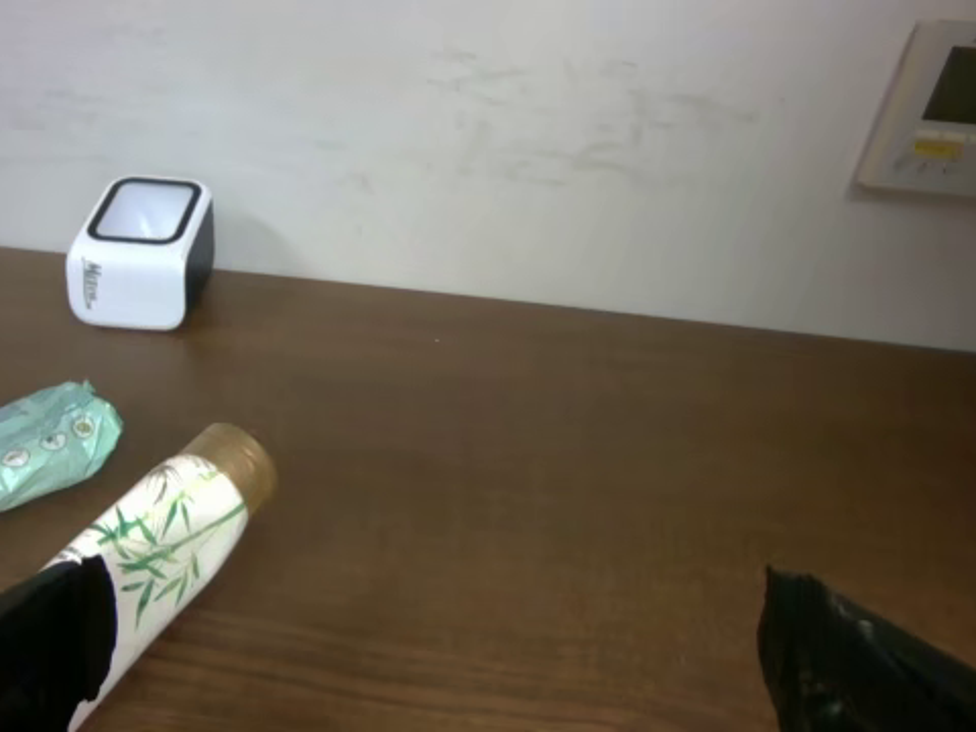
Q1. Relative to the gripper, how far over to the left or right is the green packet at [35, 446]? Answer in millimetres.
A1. 198 millimeters left.

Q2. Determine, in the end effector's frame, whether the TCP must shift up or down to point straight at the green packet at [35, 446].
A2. Down.

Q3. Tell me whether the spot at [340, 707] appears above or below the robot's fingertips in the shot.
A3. Below.

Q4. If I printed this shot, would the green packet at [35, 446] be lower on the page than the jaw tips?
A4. No.

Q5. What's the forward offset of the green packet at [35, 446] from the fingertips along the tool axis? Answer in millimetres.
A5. Around 213 millimeters.

